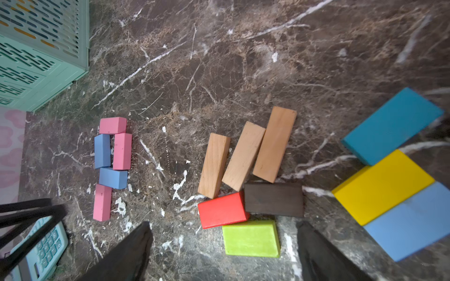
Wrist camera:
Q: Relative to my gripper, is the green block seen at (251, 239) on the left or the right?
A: I'm going with right.
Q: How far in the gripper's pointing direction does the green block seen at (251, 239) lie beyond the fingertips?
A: Something like 4.7 cm.
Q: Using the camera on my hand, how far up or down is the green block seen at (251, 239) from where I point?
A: Roughly 8.0 cm down.
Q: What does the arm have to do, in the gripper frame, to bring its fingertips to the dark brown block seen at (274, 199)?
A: It's 5.2 cm to the right, 3.8 cm down and 6.0 cm forward in the gripper's frame.
